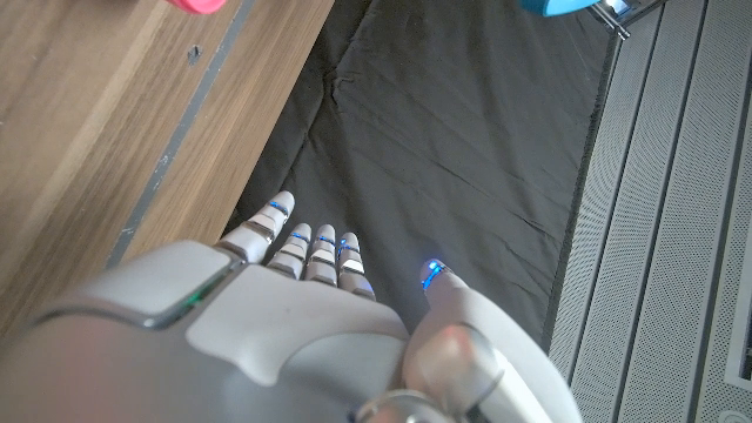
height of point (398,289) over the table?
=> 366 millimetres
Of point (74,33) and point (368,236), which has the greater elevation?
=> Point (368,236)
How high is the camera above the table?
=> 133 millimetres
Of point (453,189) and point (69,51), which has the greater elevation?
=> Point (453,189)
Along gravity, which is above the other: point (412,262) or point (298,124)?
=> Point (412,262)
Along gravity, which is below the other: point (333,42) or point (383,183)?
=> Point (333,42)
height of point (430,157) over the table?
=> 333 millimetres
